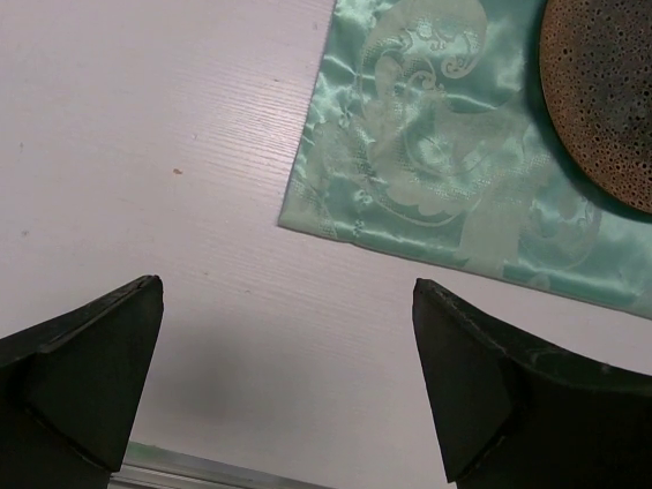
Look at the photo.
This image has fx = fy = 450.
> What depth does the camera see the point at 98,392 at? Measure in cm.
10.2 cm
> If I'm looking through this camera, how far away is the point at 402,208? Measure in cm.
35.1 cm
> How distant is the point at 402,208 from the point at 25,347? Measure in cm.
29.5 cm
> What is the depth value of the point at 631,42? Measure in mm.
366 mm
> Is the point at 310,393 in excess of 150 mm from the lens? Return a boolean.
True
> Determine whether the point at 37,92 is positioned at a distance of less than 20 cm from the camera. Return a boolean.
False
